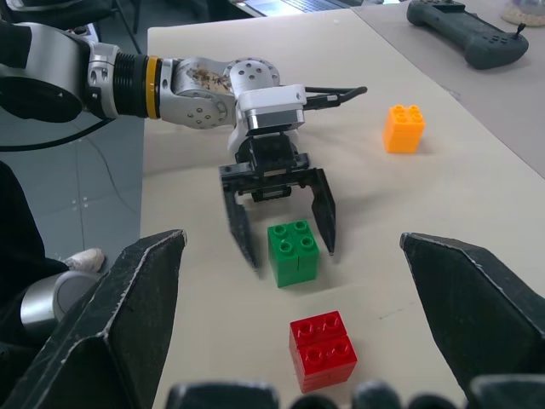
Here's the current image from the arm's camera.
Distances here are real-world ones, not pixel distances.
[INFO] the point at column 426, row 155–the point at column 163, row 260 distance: 0.341 m
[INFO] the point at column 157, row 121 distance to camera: 0.406 m
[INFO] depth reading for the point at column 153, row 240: 0.086 m
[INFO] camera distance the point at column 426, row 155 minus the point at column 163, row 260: 0.274 m
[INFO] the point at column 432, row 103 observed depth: 0.427 m
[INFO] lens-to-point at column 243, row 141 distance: 0.281 m
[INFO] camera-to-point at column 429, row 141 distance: 0.373 m
